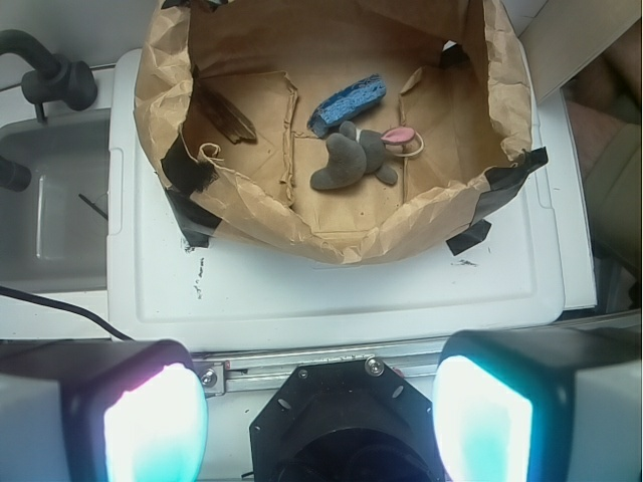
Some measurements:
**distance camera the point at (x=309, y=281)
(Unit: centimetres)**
28.7cm

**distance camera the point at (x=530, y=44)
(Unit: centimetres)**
29.5cm

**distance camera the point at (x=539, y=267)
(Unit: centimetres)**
28.9cm

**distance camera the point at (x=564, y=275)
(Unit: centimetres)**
28.9cm

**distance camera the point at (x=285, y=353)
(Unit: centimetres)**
28.0cm

